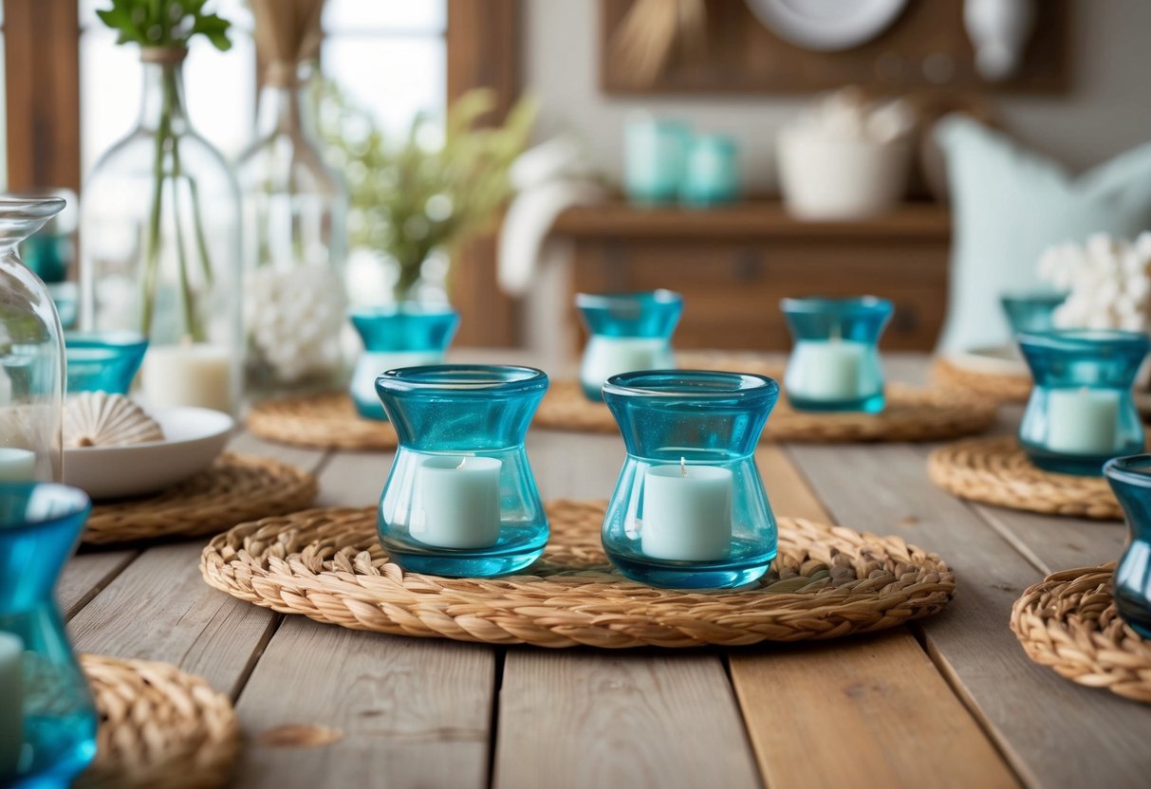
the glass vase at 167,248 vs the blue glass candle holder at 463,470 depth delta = 494 mm
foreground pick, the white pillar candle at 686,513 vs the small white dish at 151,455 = the white pillar candle
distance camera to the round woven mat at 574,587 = 1037 mm
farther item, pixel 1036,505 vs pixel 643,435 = pixel 1036,505
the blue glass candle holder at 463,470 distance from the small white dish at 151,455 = 264 mm
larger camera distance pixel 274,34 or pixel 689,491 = pixel 274,34
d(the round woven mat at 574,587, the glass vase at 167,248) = 611 mm
